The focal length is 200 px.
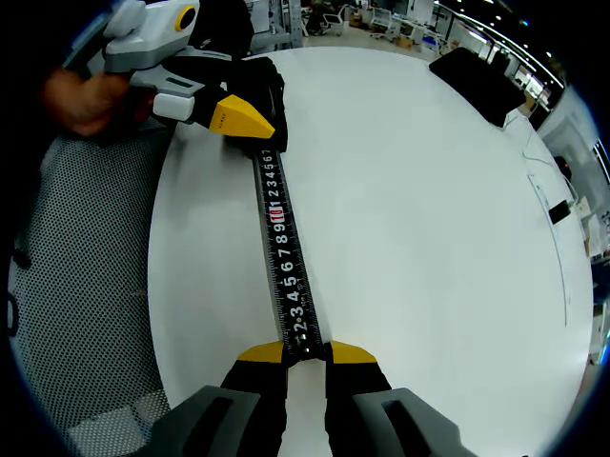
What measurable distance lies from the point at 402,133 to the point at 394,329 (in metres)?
0.206

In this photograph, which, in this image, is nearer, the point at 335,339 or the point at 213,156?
the point at 335,339

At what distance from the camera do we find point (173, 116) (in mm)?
108

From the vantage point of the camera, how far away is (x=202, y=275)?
145mm

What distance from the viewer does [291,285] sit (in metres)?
0.119

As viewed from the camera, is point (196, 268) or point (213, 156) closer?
point (196, 268)

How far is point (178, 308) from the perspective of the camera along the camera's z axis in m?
0.136

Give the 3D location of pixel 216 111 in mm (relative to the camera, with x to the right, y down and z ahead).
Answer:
(-67, -97, 116)

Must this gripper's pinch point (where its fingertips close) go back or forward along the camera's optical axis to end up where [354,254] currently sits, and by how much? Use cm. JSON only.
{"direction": "forward", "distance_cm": 2.2}

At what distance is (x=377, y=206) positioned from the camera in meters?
0.160

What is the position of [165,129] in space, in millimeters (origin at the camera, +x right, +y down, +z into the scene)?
(-211, -168, 209)

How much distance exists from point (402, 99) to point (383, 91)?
31 millimetres

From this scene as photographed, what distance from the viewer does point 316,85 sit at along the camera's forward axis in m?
0.227

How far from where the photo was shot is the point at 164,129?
0.208 m

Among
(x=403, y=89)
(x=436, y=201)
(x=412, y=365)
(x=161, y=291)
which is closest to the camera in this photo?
(x=412, y=365)

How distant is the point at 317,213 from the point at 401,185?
8.5cm

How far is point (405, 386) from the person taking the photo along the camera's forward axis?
0.112m

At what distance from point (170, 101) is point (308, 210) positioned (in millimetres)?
145

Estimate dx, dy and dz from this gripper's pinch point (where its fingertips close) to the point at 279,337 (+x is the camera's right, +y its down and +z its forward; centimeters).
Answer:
(-2.3, 0.5, 0.4)

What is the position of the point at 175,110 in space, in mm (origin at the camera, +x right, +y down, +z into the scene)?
(-100, -99, 104)

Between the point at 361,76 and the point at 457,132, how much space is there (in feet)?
0.577

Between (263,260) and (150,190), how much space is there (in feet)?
0.581

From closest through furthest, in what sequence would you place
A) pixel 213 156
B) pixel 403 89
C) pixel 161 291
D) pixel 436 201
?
pixel 161 291
pixel 436 201
pixel 213 156
pixel 403 89

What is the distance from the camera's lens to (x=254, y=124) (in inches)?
5.10

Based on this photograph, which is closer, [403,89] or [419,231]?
[419,231]

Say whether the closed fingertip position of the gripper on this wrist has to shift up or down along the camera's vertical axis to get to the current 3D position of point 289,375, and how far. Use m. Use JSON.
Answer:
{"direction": "down", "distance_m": 0.033}

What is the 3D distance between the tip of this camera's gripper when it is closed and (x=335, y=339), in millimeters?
17
